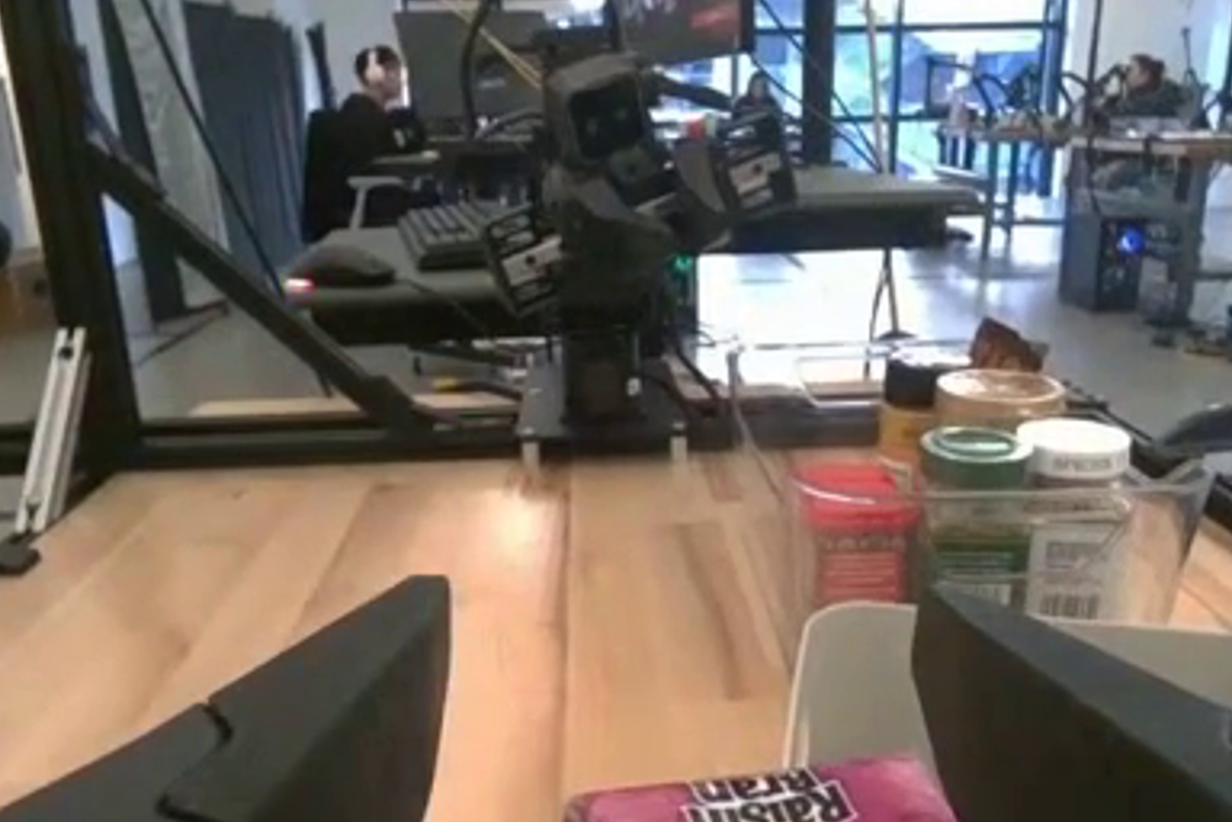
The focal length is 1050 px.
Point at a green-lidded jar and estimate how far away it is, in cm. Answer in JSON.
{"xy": [973, 460], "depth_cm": 40.6}
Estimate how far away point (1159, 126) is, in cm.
442.2
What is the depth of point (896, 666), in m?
0.36
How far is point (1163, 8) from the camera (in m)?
4.46
